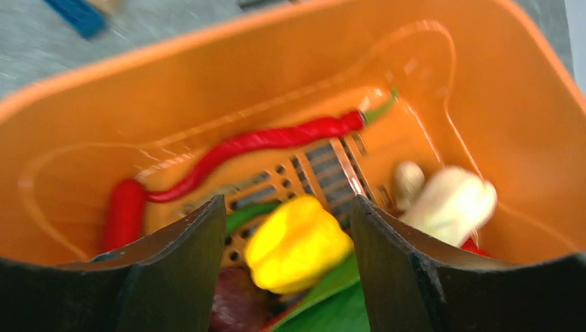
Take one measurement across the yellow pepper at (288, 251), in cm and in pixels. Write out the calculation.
Real size ~ 8.5 cm
Endpoints: (254, 282), (331, 215)
Size in pixels = sqrt((331 - 254)**2 + (282 - 215)**2) = 102 px
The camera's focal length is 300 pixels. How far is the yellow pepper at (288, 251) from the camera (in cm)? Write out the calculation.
Depth = focal length * real size / size in pixels = 300 * 8.5 / 102 = 25.0 cm
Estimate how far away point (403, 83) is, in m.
0.32
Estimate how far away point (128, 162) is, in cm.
26.8
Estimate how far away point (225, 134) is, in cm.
30.6
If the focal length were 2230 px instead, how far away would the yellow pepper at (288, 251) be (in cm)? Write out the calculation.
Depth = focal length * real size / size in pixels = 2230 * 8.5 / 102 = 185.8 cm
